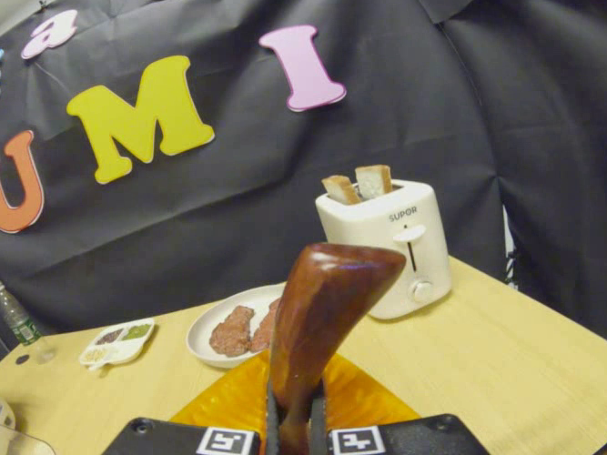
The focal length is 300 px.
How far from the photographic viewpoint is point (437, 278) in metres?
0.333

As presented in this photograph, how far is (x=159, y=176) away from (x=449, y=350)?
2.324ft

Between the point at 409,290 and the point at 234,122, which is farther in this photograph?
the point at 234,122

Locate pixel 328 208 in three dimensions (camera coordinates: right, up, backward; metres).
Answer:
(0.033, 0.028, -0.379)

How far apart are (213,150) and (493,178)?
0.801 m

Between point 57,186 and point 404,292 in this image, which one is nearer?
point 404,292

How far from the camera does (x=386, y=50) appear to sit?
648 millimetres

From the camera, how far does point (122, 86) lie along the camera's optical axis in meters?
0.573

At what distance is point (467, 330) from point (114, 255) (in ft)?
2.600

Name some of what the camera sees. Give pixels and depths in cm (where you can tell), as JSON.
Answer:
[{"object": "clear container", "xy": [15, 452]}, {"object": "bottle", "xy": [15, 320]}, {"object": "brown wooden spoon", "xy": [330, 311], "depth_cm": 7.8}, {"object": "white toaster", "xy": [393, 243]}, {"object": "small divided dish", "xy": [118, 341], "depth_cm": 44.6}, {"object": "wooden table", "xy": [521, 366]}]

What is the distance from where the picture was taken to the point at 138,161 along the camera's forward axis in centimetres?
63.2

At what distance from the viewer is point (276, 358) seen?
0.293 feet

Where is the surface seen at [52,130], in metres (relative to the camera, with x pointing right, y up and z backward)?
(-0.686, 0.316, -0.533)

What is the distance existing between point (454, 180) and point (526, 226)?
27.6 centimetres

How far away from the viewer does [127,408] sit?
260mm

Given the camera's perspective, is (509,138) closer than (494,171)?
Yes

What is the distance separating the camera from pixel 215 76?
2.036ft

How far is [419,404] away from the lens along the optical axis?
20.2 centimetres
